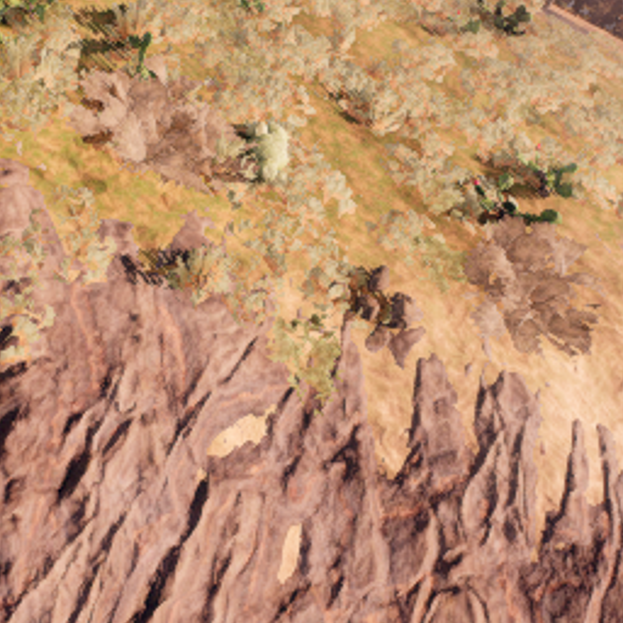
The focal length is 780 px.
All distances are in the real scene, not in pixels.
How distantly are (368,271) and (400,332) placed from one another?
592mm

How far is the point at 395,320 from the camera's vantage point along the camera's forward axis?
6.31 metres

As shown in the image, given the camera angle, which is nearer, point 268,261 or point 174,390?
point 174,390

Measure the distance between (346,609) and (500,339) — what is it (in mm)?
2624

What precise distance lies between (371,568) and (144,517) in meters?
1.60

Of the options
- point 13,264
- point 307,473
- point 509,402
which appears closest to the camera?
point 13,264

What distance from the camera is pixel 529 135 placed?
377 inches

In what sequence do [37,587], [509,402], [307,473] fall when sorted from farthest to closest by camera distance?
1. [509,402]
2. [307,473]
3. [37,587]

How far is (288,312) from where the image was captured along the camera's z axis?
6015mm

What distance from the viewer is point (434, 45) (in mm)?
9938

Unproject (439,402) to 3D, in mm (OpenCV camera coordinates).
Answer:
(927, 673, 6218)

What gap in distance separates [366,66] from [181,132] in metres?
3.52

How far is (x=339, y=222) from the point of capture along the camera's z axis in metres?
6.83

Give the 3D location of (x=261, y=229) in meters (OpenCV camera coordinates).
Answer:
(-0.43, -0.67, 6.32)

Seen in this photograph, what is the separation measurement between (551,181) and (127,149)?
503 cm

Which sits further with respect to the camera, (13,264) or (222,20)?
(222,20)

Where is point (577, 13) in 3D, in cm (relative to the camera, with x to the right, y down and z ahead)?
(629, -723, 1941)

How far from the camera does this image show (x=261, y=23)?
8.68 m

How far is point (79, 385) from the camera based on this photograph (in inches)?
201

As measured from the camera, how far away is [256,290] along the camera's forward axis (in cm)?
598

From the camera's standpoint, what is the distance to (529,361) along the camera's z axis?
6870 millimetres

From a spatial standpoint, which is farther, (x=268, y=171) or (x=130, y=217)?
(x=268, y=171)

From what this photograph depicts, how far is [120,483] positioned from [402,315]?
2549 mm
